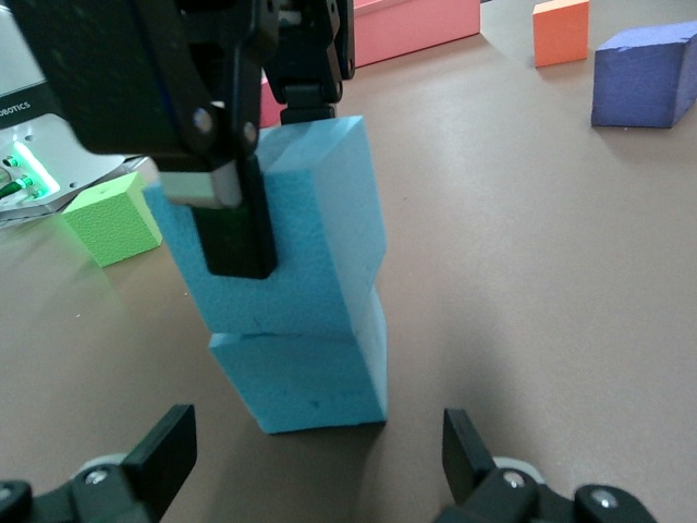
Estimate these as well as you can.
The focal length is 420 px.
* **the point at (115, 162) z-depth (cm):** 68
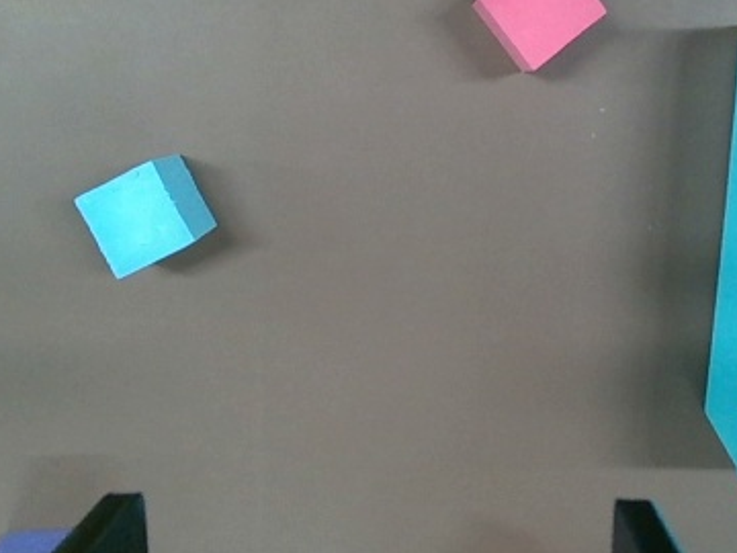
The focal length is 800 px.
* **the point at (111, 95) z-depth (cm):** 58
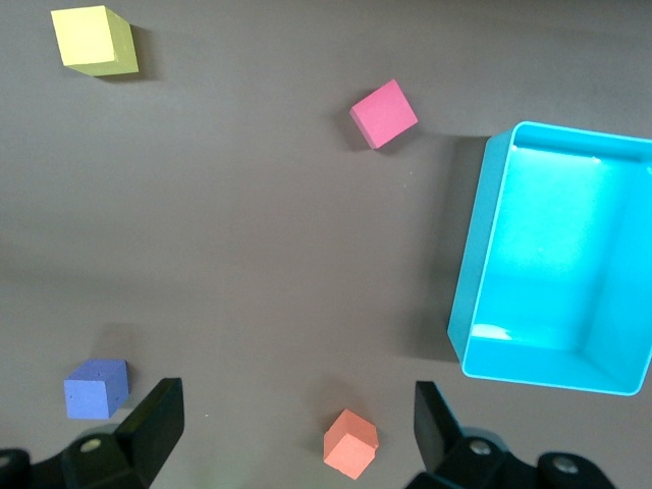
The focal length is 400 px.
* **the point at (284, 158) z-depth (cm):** 55
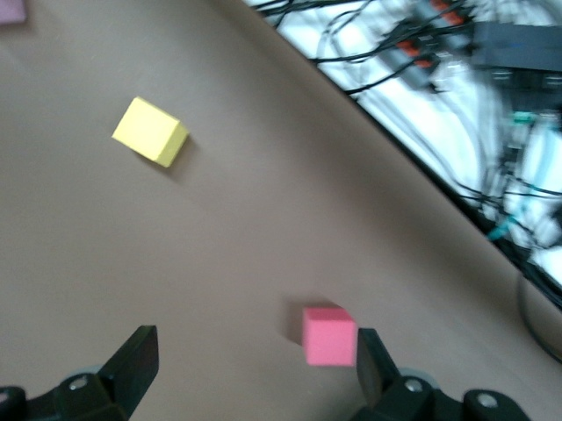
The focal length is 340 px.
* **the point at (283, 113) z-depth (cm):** 51
